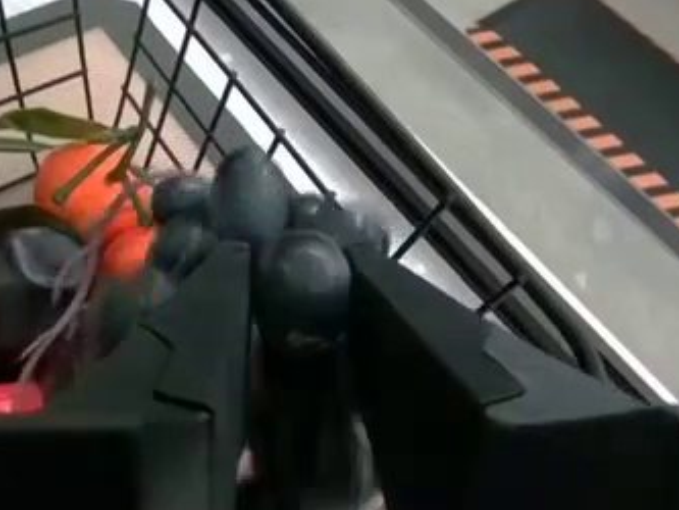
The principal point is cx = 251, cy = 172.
1. where is the leaf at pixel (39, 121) relative to the camera? answer as x, y, z in millimetres, using x right, y forward, z up.
(-78, 250, 16)
